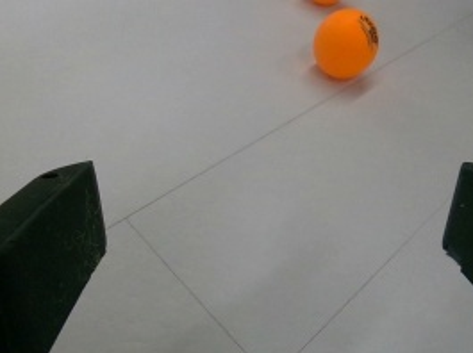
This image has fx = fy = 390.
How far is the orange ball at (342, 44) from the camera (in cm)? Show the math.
Actual span: about 3.7 cm
Edges: (315, 44), (377, 44)
Span in pixels = 377 - 315 = 62 px
Depth = focal length * actual span / span in pixels = 390 * 3.7 / 62 = 23.3 cm
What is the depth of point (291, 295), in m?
0.158
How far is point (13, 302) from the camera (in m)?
0.063
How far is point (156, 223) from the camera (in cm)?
17.2
